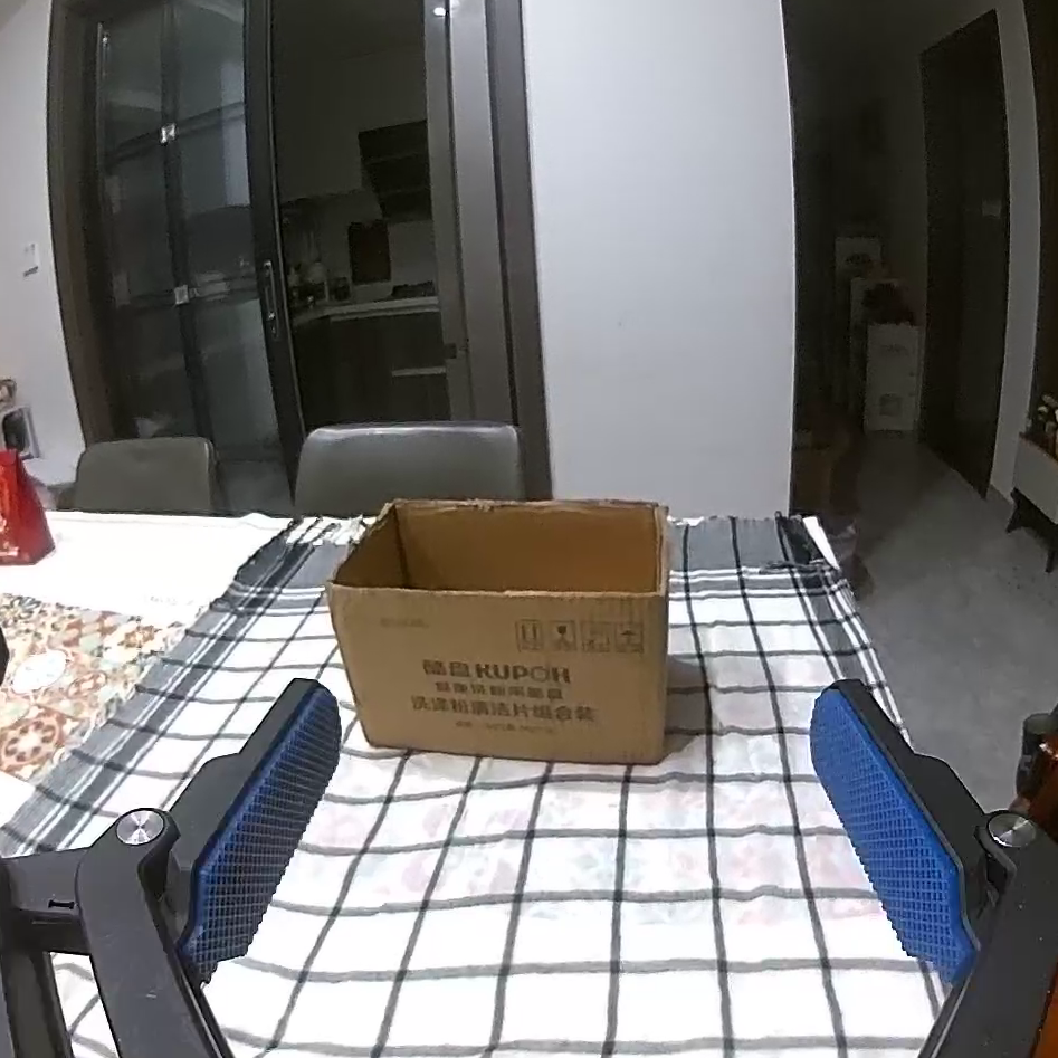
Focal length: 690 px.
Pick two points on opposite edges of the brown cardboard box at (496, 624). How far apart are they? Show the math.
Physical size ≈ 20.2 cm
Opposite edges: (494, 755), (499, 503)
Size in pixels = √((499 - 494)² + (755 - 503)²) = 252 px
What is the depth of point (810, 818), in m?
0.409
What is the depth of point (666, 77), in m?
1.320
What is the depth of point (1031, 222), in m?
1.997
